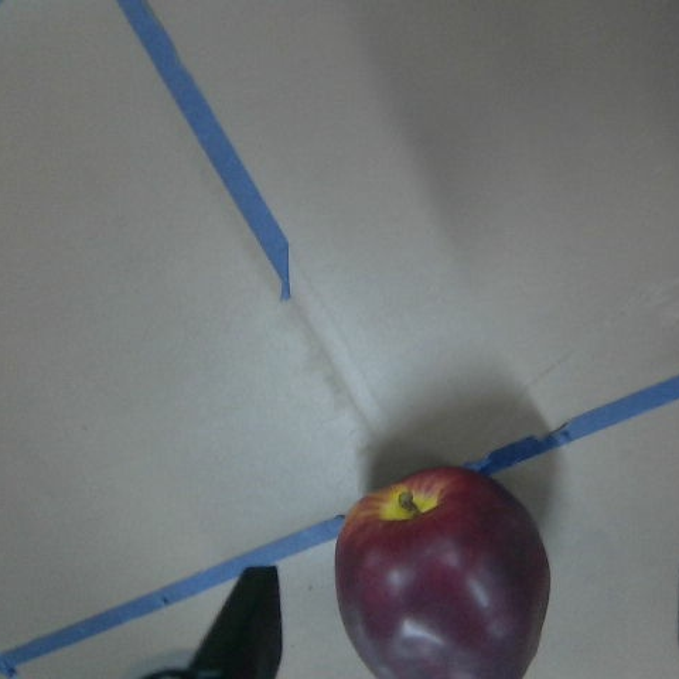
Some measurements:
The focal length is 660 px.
> What is the projected distance from the fingertips to the red apple seen at (442, 558) along the approach direction? (in centimeters) Number only.
4.4
> how far left or right do the fingers have to go to be in line with the red apple seen at (442, 558)
(in centimeters) Number only. Positive means right.
-0.8
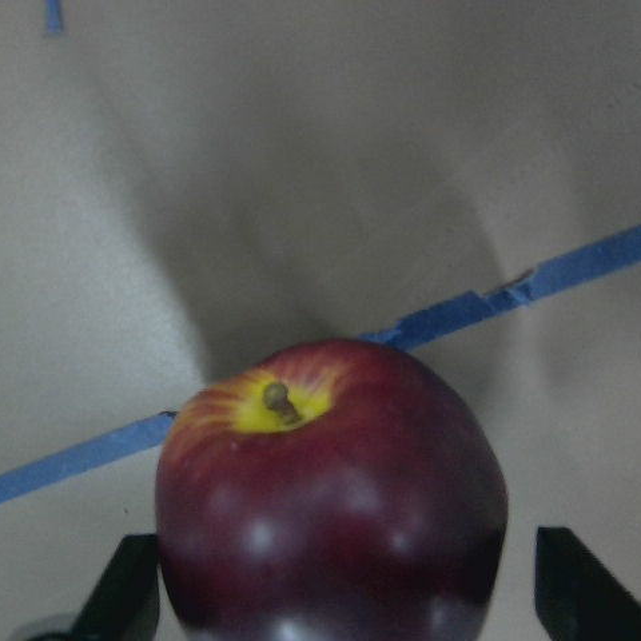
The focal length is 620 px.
> how far left or right do the fingers have to go to be in line with the red apple seen at (330, 497)
(in centimeters) Number only. Use signs: + is right.
-0.5
